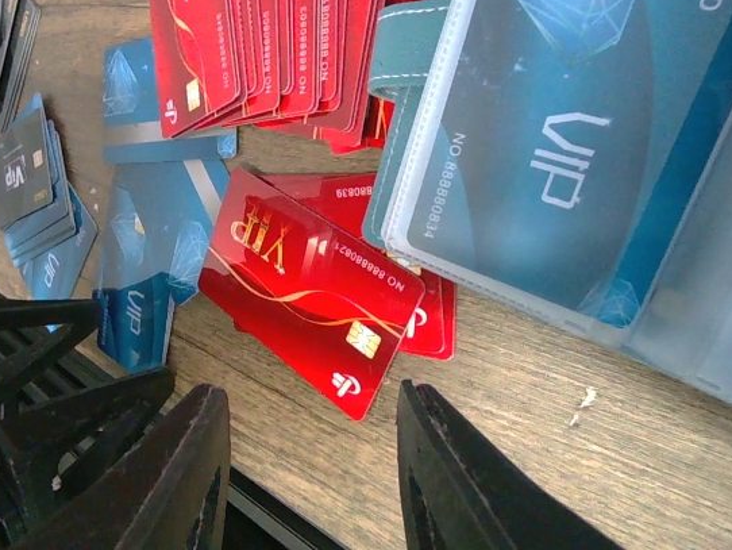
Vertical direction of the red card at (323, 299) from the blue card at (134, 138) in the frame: down
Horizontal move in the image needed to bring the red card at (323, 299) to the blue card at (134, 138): left.
